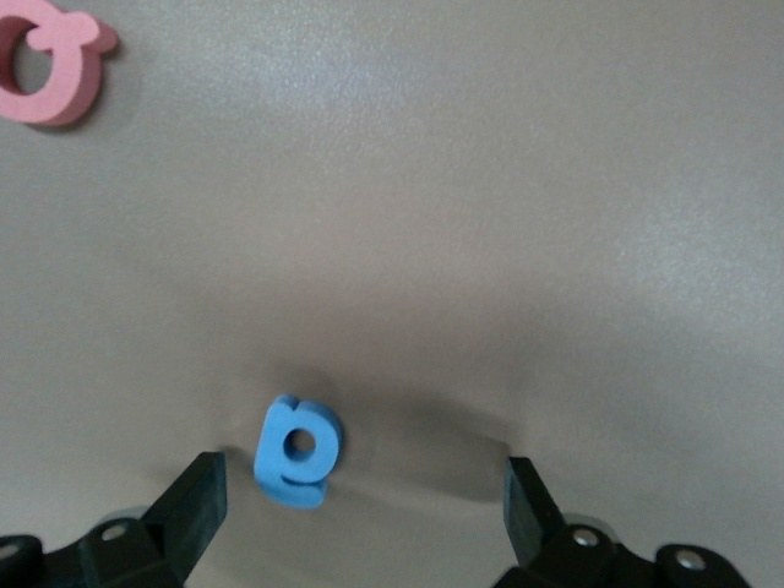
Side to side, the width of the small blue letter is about 2.4cm.
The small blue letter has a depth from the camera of 14.4cm.
